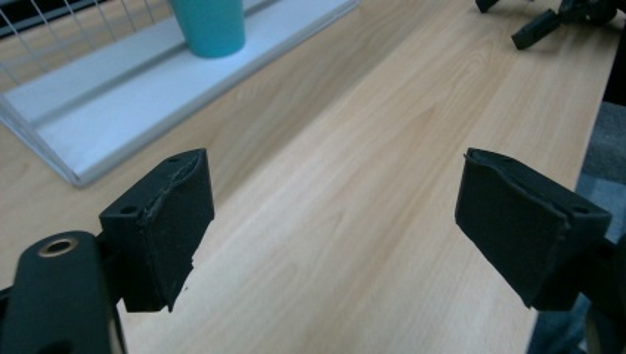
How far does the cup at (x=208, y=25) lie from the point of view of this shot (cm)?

30.1 centimetres

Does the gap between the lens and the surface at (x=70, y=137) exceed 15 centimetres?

yes

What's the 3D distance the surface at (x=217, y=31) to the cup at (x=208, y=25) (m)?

0.009 metres

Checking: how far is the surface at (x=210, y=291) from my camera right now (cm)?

19.1 centimetres

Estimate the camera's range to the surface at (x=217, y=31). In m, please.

0.307 metres

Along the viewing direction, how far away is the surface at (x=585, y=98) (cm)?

30.4 centimetres

